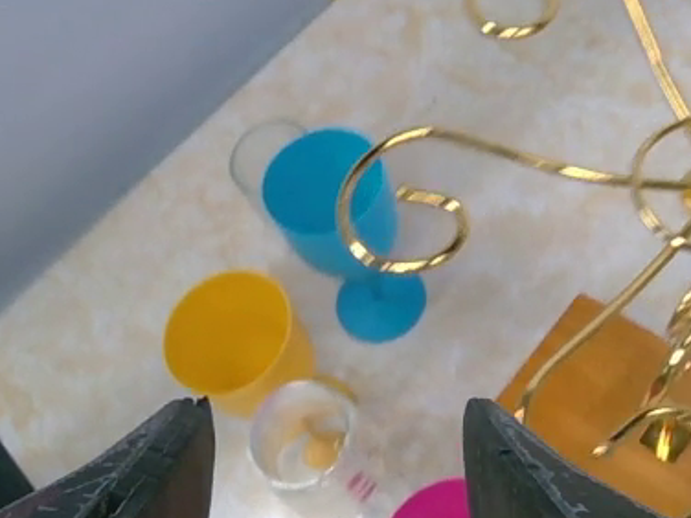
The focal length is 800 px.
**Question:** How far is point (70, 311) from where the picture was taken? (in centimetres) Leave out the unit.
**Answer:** 73.3

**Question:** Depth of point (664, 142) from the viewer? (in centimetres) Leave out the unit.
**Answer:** 64.4

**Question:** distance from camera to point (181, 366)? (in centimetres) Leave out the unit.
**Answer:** 47.9

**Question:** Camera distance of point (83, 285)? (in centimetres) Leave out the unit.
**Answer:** 74.3

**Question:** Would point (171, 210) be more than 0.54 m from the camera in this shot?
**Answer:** yep

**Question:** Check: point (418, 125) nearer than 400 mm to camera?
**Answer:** nope

